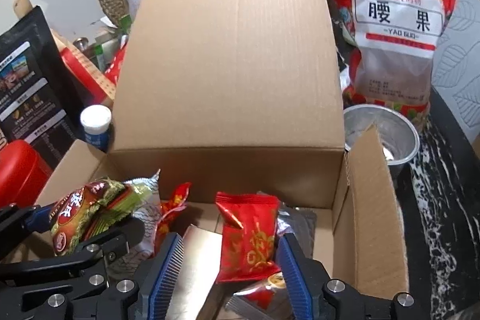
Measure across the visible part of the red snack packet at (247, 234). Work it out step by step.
True span ≈ 6.5 cm
Edges: (247, 194), (248, 279)
Span in the image = √((248 - 247)² + (279 - 194)²) = 85 px
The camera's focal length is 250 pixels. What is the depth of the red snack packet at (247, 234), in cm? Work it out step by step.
Distance = focal length × true span / span in the image = 250 × 6.5 / 85 = 19.1 cm
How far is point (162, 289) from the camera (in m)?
0.082
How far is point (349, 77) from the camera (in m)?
0.281
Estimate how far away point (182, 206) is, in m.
0.215
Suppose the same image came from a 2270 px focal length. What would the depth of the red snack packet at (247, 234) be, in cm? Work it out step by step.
Distance = focal length × true span / span in the image = 2270 × 6.5 / 85 = 173.6 cm
